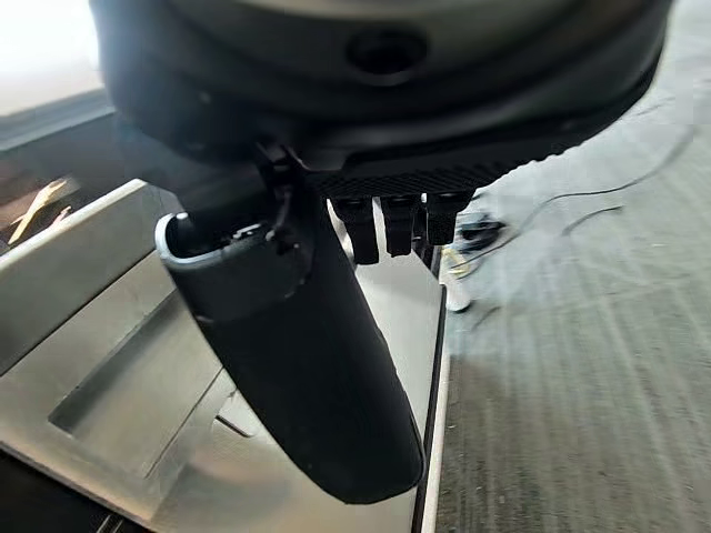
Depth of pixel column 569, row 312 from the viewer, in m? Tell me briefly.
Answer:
From where the picture was taken, pixel column 569, row 312 is about 0.727m away.
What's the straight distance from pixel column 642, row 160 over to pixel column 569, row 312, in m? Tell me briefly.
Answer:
From pixel column 642, row 160 to pixel column 569, row 312 it is 0.577m.
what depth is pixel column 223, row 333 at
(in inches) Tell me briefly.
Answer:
From the viewpoint of this photo, pixel column 223, row 333 is 2.7in away.
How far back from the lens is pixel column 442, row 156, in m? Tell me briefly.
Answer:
Pixel column 442, row 156 sits 0.061m from the camera.
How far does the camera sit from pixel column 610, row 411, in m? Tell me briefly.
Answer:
Relative to the camera, pixel column 610, row 411 sits at a depth of 0.541m.
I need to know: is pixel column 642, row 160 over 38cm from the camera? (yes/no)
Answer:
yes
